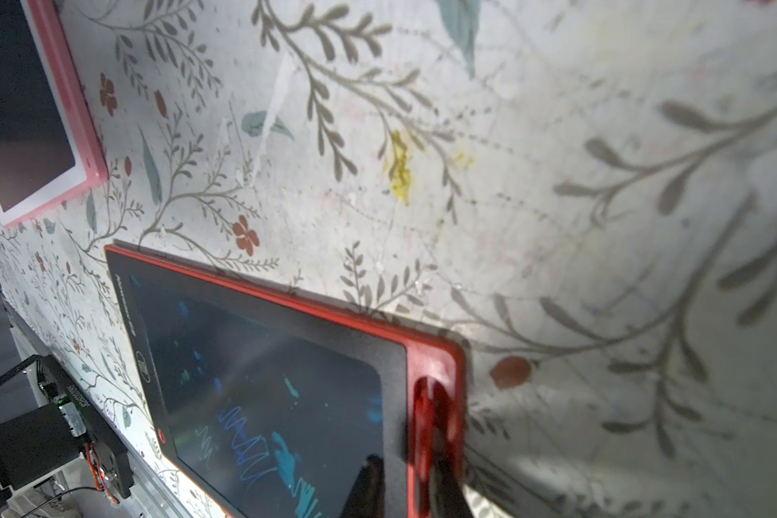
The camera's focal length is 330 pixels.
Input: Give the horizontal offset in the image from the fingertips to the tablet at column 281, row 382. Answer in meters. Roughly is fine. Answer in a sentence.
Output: The lateral move that lines the hand up with the tablet at column 281, row 382 is 0.05 meters left.
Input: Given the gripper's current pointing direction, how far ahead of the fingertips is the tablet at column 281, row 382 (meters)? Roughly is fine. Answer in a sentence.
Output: Along the gripper's pointing direction, the tablet at column 281, row 382 lies ahead of the fingertips by 0.03 meters.
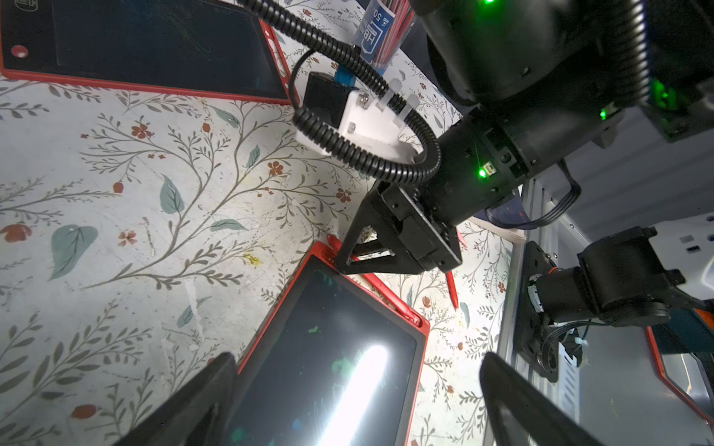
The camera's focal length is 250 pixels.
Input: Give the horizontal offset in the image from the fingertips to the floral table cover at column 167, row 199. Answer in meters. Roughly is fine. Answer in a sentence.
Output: The lateral move that lines the hand up with the floral table cover at column 167, row 199 is 0.14 meters left.
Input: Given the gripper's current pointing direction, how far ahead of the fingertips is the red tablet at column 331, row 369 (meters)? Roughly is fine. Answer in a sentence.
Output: Along the gripper's pointing direction, the red tablet at column 331, row 369 lies ahead of the fingertips by 0.06 meters.
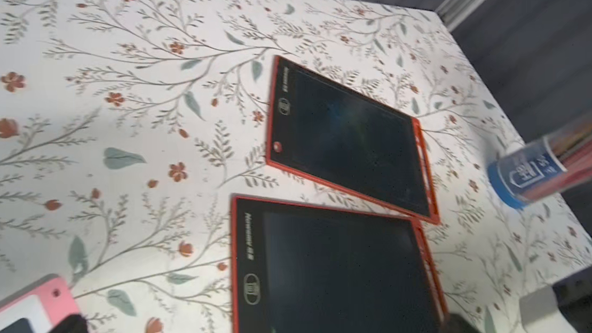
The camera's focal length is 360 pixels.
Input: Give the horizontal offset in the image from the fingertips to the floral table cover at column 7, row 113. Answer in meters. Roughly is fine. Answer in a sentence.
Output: The lateral move that lines the hand up with the floral table cover at column 7, row 113 is 0.19 meters left.
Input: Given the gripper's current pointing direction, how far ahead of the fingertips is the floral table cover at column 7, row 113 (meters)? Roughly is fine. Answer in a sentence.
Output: Along the gripper's pointing direction, the floral table cover at column 7, row 113 lies ahead of the fingertips by 0.18 meters.
